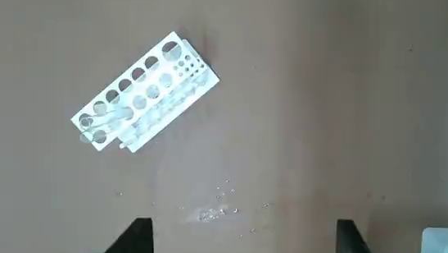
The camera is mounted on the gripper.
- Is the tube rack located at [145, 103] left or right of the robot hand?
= left
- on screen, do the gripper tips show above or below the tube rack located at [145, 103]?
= below
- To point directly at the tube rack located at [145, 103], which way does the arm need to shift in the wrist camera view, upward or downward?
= up
